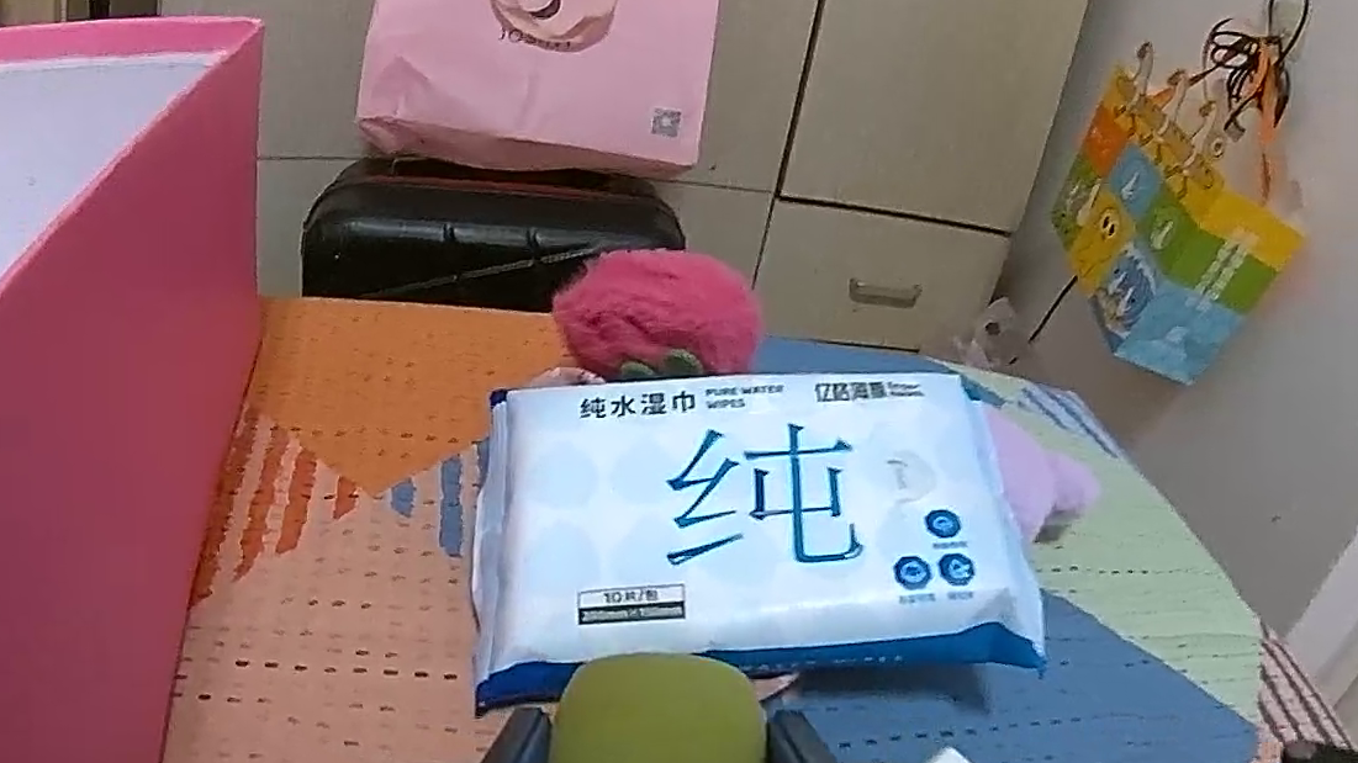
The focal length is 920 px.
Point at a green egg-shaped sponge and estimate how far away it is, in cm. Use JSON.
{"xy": [656, 743], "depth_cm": 13.9}
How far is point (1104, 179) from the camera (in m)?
0.791
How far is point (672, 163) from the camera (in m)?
0.793
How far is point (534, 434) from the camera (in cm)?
21.4
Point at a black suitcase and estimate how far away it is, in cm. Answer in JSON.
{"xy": [403, 226], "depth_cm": 75.0}
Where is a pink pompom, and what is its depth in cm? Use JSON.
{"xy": [637, 303], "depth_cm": 24.2}
